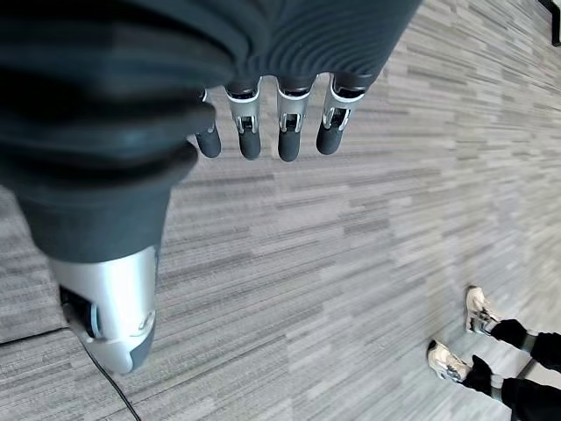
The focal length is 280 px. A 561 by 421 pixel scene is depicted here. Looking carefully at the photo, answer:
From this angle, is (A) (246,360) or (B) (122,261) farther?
(A) (246,360)

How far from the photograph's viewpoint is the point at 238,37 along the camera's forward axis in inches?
2.45

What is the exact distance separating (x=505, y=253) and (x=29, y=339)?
6.241 feet

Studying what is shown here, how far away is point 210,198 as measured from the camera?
561 mm

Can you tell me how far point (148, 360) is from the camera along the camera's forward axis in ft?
1.743

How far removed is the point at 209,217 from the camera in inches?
22.21

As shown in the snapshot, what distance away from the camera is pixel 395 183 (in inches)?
34.66

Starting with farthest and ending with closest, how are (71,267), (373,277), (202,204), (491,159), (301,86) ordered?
(491,159) → (373,277) → (202,204) → (301,86) → (71,267)

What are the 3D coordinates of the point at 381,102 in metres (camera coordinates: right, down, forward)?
(0.337, -0.352, 0.805)

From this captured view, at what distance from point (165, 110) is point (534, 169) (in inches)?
83.80

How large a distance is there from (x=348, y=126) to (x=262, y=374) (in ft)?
2.221

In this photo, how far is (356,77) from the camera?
0.098 metres

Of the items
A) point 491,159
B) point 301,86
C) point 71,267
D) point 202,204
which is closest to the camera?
point 71,267

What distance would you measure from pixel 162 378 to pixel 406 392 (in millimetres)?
971

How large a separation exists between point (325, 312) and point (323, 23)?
0.789m

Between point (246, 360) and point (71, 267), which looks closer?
point (71, 267)

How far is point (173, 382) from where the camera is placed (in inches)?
22.13

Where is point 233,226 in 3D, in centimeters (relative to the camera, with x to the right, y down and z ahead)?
(-6.9, 0.7, 59.7)

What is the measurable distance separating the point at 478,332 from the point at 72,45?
1670 mm

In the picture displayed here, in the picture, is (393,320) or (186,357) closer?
(186,357)

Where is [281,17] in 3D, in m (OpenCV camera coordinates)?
(0.004, -0.049, 0.066)

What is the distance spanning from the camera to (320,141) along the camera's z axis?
0.170 metres

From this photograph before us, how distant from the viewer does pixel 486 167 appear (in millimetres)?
1204
